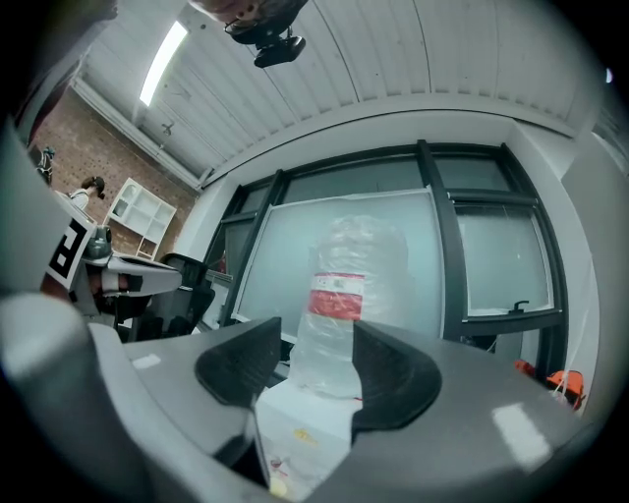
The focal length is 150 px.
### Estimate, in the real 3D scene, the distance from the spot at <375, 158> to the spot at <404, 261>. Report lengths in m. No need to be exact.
Approx. 1.5m

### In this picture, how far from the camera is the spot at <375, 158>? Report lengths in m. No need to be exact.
Approx. 1.4m

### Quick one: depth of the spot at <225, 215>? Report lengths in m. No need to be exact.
Approx. 2.0m

